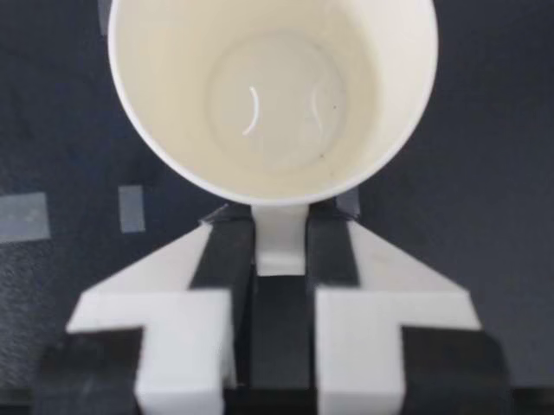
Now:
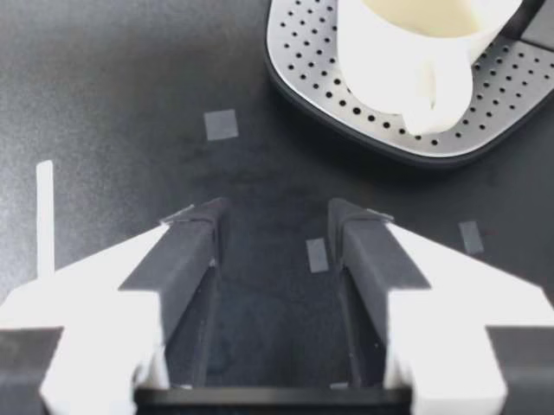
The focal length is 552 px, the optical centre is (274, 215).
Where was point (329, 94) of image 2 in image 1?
out of view
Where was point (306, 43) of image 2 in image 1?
out of view
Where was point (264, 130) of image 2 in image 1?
out of view
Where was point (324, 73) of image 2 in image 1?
out of view
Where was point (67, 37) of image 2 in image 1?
out of view
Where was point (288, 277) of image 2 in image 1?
[69, 41]
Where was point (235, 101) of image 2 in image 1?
out of view
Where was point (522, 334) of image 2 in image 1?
on the gripper
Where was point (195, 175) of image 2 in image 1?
out of view
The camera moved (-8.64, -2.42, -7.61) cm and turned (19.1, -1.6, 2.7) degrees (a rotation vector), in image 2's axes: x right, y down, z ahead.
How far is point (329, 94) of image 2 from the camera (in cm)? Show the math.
Same point in image 1: out of view, so can't triangulate
Depth ~ 31.2 cm
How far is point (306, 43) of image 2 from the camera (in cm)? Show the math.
Same point in image 1: out of view, so can't triangulate
Depth ~ 32.2 cm
